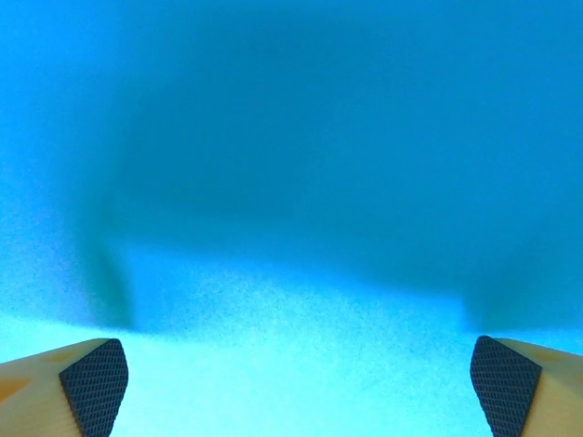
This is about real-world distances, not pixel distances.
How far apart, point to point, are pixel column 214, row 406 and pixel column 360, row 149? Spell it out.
nine centimetres
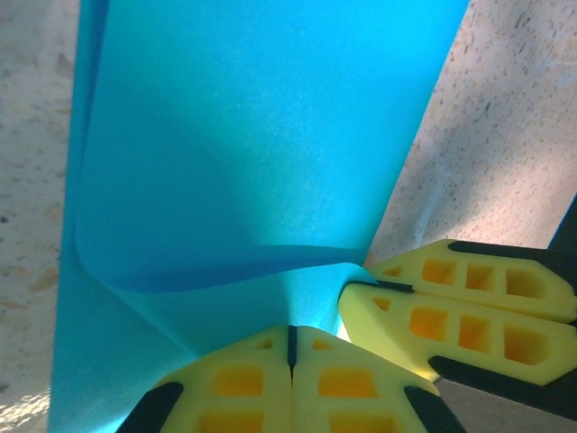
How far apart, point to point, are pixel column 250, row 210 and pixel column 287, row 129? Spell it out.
two centimetres
